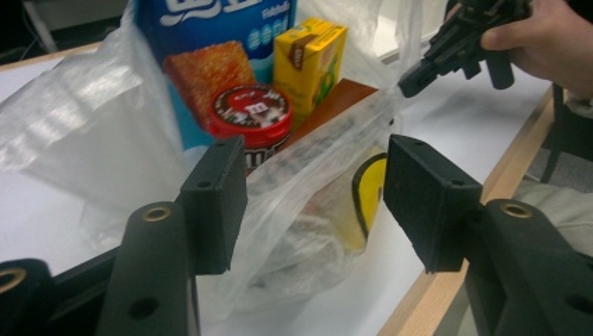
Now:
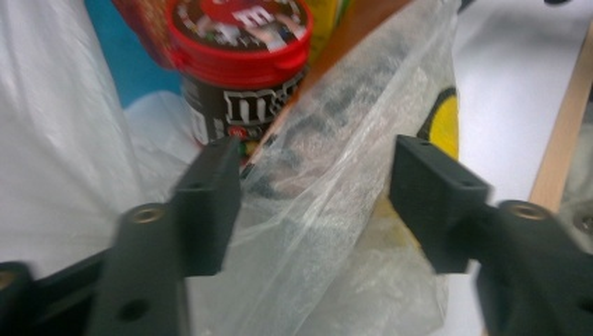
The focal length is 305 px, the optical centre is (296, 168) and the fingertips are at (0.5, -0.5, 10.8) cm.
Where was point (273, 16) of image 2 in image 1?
[268, 107]
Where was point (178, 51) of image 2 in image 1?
[213, 125]
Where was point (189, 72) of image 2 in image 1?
[217, 137]
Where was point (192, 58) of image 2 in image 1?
[219, 130]
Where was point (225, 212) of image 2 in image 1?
[233, 211]
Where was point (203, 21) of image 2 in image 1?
[228, 110]
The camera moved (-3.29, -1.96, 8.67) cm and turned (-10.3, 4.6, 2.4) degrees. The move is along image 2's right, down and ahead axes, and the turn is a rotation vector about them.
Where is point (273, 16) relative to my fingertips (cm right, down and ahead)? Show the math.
Match in image 1: (268, 107)
Lens distortion: small
Without the rotation = (268, 107) rotated by (10.3, -4.6, -2.4) degrees = (237, 48)
Shift in x = 237 - 273 = -36 px
Pixels from centre = 237 - 296 = -59 px
Depth = (focal length * move right - pixels from centre * move ahead) / shift = (305 * (-3.29) - (-59) * 8.67) / (-36) = (-1003.45 - (-511.53)) / (-36) = -491.92 / (-36) = 13.7 cm
Right of the camera = (x - centre x) * depth / focal length = (273 - 296) * 13.7 / 305 = -1.0 cm
Down from the camera = (y - centre y) * depth / focal length = (16 - 168) * 13.7 / 305 = -6.8 cm
Offset = (right, down, depth) - fingertips = (-1.0, -6.8, 13.7) - (0.5, -0.5, 10.8) = (-1.5, -6.3, 2.9) cm
Is that point where the fingertips would close? no
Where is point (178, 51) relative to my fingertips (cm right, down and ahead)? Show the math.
Match in image 1: (213, 125)
Lens distortion: small, but the shift is too small to rely on once the turn is undone
Depth by eye ~ 12.4 cm
Right of the camera = (x - centre x) * depth / focal length = (178 - 296) * 12.4 / 305 = -4.8 cm
Down from the camera = (y - centre y) * depth / focal length = (51 - 168) * 12.4 / 305 = -4.8 cm
Offset = (right, down, depth) - fingertips = (-4.8, -4.8, 12.4) - (0.5, -0.5, 10.8) = (-5.3, -4.3, 1.6) cm
Is that point where the fingertips would close? no
